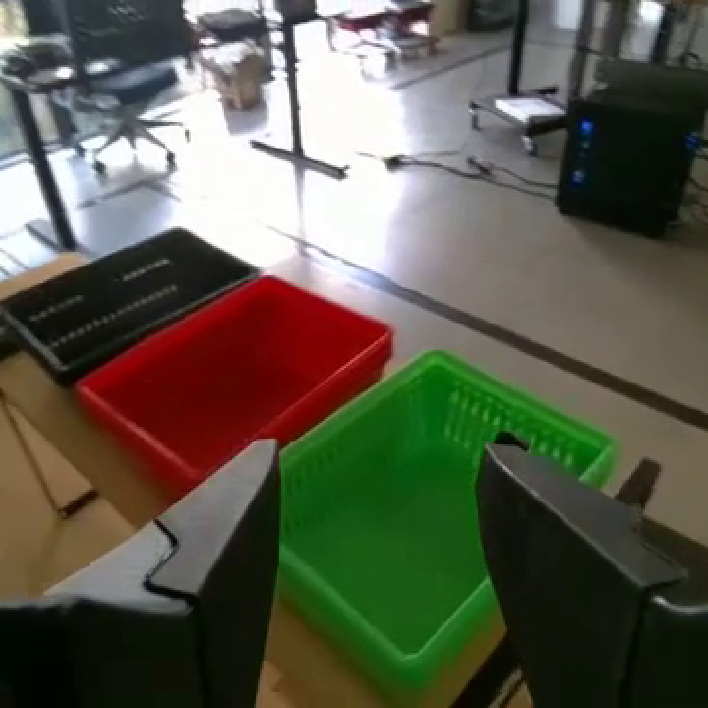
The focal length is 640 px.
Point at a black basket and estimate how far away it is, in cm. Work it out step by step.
Pixel: (103, 305)
Endpoints: (25, 349), (206, 244)
Apparent span = √((206 − 25)² + (349 − 244)²) = 209 px
Real span ≈ 16.3 cm
Distance from the camera = focal length × real span ÷ apparent span = 640 × 16.3 ÷ 209 = 49.9 cm
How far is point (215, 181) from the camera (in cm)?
338.9
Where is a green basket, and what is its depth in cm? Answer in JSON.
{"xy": [382, 563], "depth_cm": 33.8}
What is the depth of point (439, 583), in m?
0.329
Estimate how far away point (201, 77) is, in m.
4.282
